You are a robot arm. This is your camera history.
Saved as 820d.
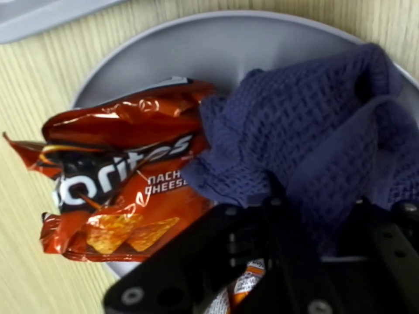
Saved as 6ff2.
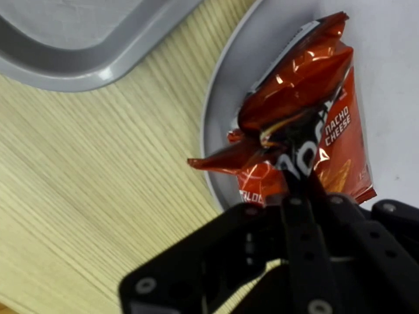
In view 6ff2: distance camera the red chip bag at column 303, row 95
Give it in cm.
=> 15.2 centimeters or so.
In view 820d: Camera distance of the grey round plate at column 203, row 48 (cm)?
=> That's 17.0 centimeters.
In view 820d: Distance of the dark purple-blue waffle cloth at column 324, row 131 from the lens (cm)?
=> It's roughly 11.9 centimeters from the lens.
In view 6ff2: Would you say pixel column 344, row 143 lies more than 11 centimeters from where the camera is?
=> yes
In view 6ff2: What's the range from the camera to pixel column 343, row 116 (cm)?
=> It's about 17.3 centimeters away.
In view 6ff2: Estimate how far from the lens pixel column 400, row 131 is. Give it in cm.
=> Somewhere near 21.4 centimeters.
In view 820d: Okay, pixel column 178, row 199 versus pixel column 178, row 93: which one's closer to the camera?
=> Pixel column 178, row 93 is closer to the camera.
